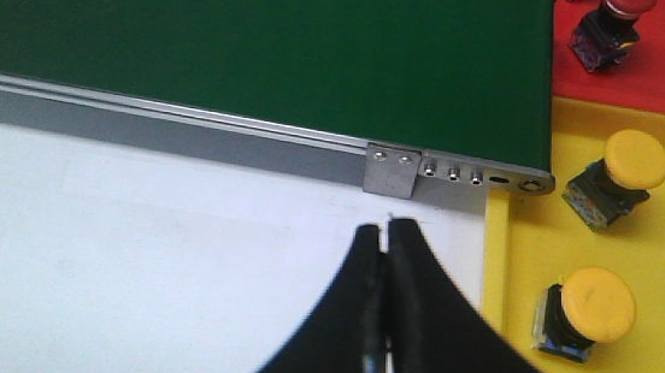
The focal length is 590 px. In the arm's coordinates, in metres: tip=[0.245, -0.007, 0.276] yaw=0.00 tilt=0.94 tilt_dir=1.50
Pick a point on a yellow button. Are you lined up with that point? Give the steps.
Yellow button: pixel (598, 301)
Going straight down, the gripper lands: below the picture
Gap right in the picture ≈ 0.118 m
Gap up in the picture ≈ 0.046 m
Picture right, in the arm's axes = (cos(yaw), sin(yaw)) = (cos(0.00), sin(0.00)) = (1.000, 0.000)
Picture up, in the arm's axes = (-sin(yaw), cos(yaw)) = (0.000, 1.000)
Move = gap right · picture right + gap up · picture up = 0.118 · (1.000, 0.000) + 0.046 · (0.000, 1.000) = (0.118, 0.046) m
New position = tip + move = (0.245, -0.007) + (0.118, 0.046) = (0.363, 0.039) m
Distance to move = √(0.118² + 0.046²) = 0.127 m
Lined up (within 0.02 m)? 0.127 ≥ 0.02, so no
